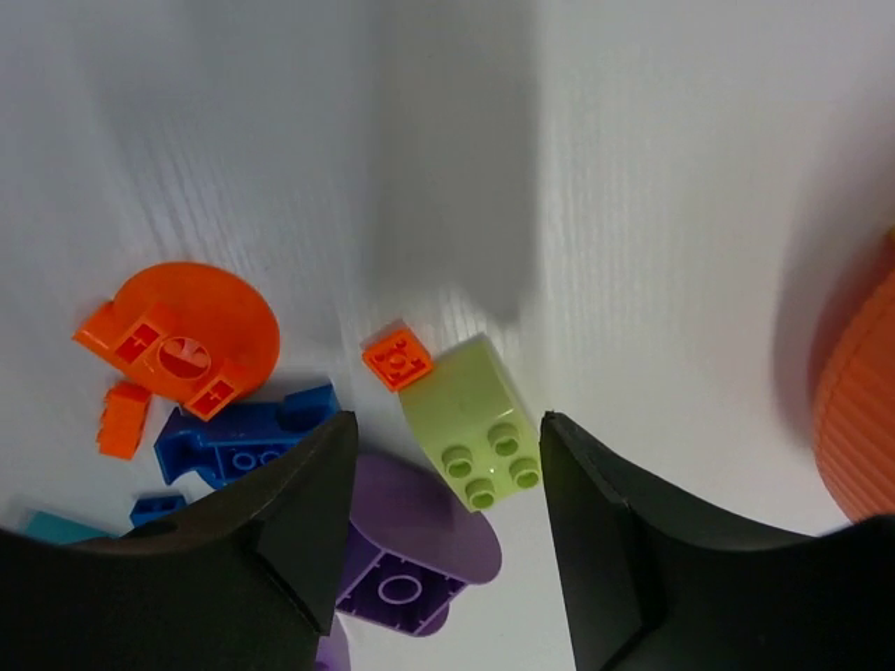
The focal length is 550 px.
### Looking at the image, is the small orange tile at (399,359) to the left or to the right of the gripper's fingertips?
left

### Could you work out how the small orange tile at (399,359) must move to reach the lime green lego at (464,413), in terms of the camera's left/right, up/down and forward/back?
right by 0.8 inches, down by 0.6 inches, back by 0.2 inches

